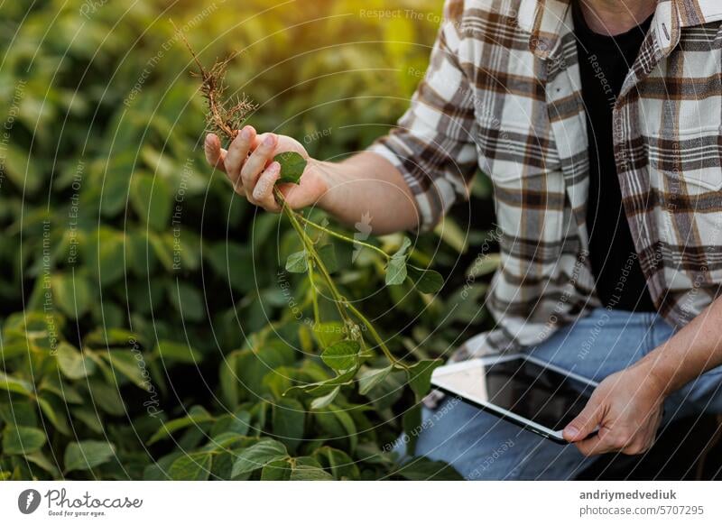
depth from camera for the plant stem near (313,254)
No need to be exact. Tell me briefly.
Roughly 1.5 metres from the viewpoint.
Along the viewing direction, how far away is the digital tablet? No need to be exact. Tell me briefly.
The camera is 1.8 metres from the digital tablet.
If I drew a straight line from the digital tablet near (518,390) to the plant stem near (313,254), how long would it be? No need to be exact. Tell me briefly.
Around 0.4 metres, point to point.
